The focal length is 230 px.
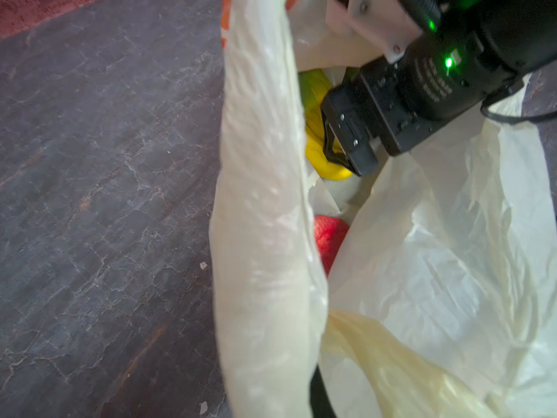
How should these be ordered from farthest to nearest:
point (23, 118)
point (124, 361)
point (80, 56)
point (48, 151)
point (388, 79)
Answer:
point (80, 56) → point (23, 118) → point (48, 151) → point (124, 361) → point (388, 79)

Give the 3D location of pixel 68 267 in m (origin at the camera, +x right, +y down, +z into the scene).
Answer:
(-0.221, 0.058, 0.264)

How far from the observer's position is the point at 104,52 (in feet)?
1.258

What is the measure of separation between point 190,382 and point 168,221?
0.496 ft

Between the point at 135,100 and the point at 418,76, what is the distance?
35.7 cm

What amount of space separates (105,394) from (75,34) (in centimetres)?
48.8

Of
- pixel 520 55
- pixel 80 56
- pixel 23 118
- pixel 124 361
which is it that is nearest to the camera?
pixel 520 55

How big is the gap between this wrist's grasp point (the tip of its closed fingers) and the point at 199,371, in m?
0.173

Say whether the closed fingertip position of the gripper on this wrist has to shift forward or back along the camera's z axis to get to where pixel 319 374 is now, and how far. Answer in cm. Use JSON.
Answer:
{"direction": "back", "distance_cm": 2.4}

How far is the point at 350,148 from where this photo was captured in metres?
0.177

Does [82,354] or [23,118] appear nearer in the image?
[82,354]

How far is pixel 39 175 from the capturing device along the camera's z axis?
30.7 centimetres

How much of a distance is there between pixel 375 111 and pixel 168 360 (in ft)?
0.878

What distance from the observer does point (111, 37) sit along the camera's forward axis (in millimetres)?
395

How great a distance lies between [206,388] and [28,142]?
364 millimetres

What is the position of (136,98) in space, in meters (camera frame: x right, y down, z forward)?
(-0.199, -0.145, 0.345)

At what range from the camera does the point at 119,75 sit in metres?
0.363

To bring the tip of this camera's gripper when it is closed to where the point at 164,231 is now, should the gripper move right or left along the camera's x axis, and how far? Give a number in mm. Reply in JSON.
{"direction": "left", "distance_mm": 132}

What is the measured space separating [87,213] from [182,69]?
228 millimetres

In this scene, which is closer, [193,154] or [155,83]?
[193,154]

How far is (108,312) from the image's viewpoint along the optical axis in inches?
9.65

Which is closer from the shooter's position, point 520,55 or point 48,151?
point 520,55

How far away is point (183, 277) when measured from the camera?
0.252 meters

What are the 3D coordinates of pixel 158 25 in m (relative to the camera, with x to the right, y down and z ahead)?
(-0.196, -0.284, 0.401)

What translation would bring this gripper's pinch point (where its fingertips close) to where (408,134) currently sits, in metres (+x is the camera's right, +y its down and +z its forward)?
(0.088, -0.100, 0.067)

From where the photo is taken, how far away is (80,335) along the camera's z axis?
240 mm

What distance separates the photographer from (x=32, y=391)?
0.226 m
